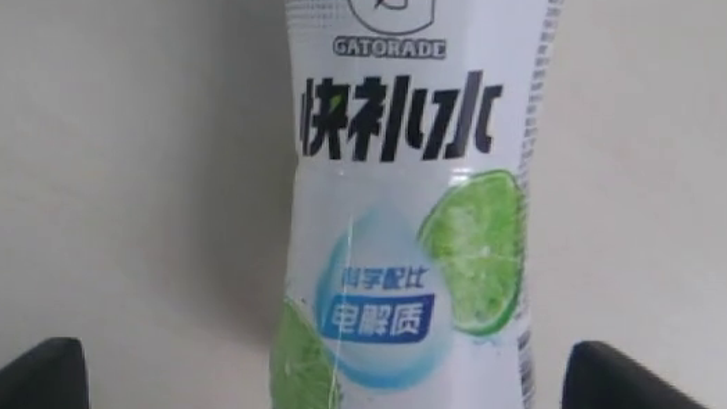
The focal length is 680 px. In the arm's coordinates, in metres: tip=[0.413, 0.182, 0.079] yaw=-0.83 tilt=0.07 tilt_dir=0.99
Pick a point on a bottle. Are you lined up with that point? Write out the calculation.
Bottle: pixel (416, 212)
Going straight down, the gripper lands at: (322, 291)
Gap right in the image ≈ 0.020 m
Gap up in the image ≈ 0.020 m
Image right, in the arm's axes = (cos(yaw), sin(yaw)) = (cos(-0.83), sin(-0.83)) = (0.675, -0.738)
Image up, in the arm's axes = (-sin(yaw), cos(yaw)) = (0.738, 0.675)
Move = gap right * image right + gap up * image up = 0.020 * (0.675, -0.738) + 0.020 * (0.738, 0.675) = (0.028, -0.001) m
Goal = tip + move = (0.413, 0.182) + (0.028, -0.001) = (0.441, 0.181) m
Length of the move = sqrt(0.028^2 + (-0.001)^2) = 0.028 m
Lined up (within 0.02 m)? 0.028 >= 0.02, so no
